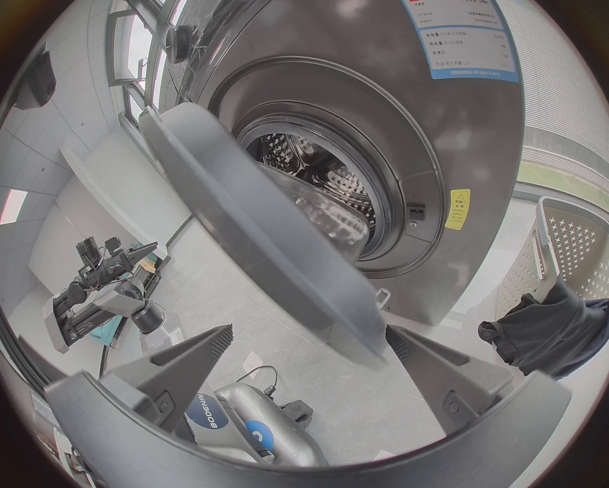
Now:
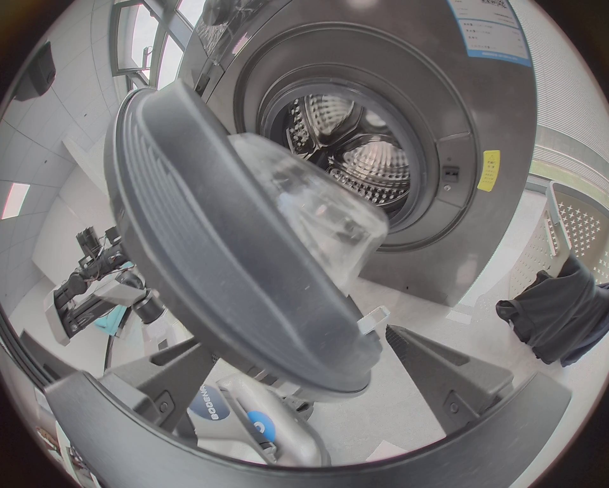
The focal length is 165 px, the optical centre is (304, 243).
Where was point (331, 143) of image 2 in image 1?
[314, 163]
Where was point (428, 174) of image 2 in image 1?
[392, 212]
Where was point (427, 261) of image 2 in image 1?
[402, 287]
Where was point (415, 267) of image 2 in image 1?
[392, 291]
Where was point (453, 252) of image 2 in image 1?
[426, 282]
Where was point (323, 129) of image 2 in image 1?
[306, 149]
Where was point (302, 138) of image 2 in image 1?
[285, 159]
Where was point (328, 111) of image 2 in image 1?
hidden
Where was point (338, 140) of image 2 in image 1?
[320, 161]
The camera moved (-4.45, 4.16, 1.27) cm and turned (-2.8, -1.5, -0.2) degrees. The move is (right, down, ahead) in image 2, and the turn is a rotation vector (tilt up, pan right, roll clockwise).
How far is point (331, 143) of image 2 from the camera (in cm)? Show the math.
Same point in image 1: (314, 163)
Lens distortion: too large to triangulate
Depth ≈ 54.6 cm
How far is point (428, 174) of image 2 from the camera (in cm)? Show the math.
Same point in image 1: (392, 212)
Lens distortion: too large to triangulate
Depth ≈ 17.7 cm
